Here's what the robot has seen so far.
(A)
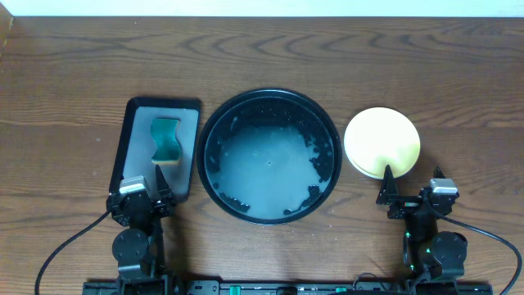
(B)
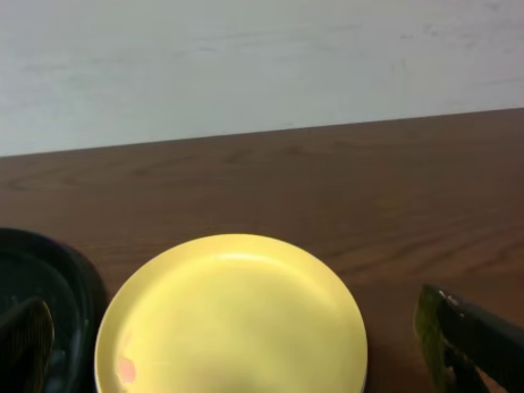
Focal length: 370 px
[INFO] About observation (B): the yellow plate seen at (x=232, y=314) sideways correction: right: 7 mm
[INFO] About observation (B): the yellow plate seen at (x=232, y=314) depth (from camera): 296 mm
